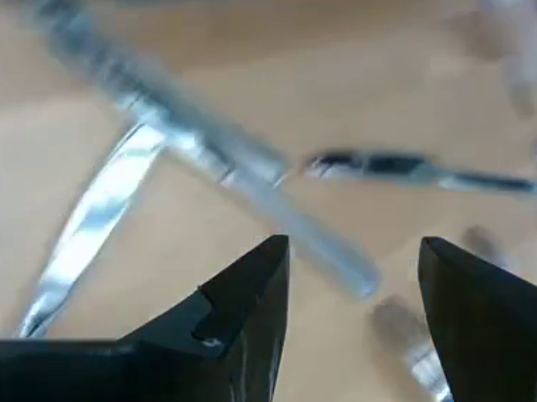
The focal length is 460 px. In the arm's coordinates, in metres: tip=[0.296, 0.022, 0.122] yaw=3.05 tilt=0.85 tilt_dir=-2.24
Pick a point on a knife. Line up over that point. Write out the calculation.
Knife: at (197, 152)
Spot straight below the gripper: (176, 295)
Error right in the image ≈ 0.003 m
Error up in the image ≈ 0.072 m
Image right, in the arm's axes = (cos(yaw), sin(yaw)) = (cos(3.05), sin(3.05)) = (-0.996, 0.091)
Image up, in the arm's axes = (-sin(yaw), cos(yaw)) = (-0.091, -0.996)
Move = error right × image right + error up × image up = 0.003 × (-0.996, 0.091) + 0.072 × (-0.091, -0.996) = (-0.010, -0.071) m
Target = tip + move = (0.296, 0.022) + (-0.010, -0.071) = (0.286, -0.049) m
Distance to move = √((-0.010)² + (-0.071)²) = 0.072 m
Lined up to begin with (within 0.02 m)? 0.072 ≥ 0.02, so no
